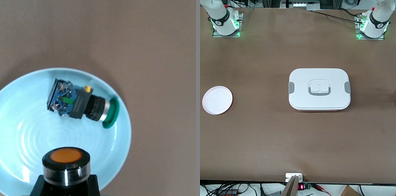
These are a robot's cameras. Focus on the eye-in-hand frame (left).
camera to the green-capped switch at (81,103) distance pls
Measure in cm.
Its depth is about 21.6 cm.
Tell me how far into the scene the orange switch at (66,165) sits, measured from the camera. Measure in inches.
About 5.3 in from the camera.
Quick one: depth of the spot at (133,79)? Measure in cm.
26.3 cm from the camera.
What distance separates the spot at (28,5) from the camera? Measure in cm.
It's roughly 20.7 cm from the lens.
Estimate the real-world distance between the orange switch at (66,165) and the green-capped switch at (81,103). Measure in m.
Roughly 0.090 m in a straight line.
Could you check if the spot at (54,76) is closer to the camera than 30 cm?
yep
